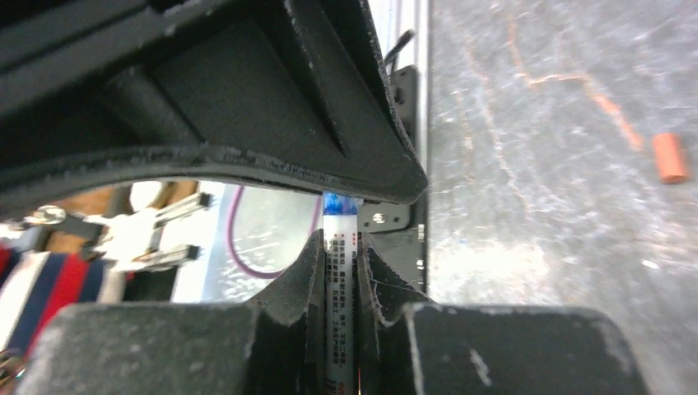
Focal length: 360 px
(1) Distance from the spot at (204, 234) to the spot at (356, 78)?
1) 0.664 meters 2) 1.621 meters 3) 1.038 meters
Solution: 1)
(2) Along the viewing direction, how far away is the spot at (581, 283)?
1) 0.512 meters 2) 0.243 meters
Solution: 2)
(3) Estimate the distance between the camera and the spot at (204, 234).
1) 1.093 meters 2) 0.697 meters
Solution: 2)
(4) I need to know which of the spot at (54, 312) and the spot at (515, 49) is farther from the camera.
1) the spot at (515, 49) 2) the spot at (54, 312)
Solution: 2)
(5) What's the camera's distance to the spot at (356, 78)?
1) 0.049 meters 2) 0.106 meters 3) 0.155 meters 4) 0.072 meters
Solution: 2)
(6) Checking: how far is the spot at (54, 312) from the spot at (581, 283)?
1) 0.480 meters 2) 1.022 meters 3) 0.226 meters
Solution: 2)
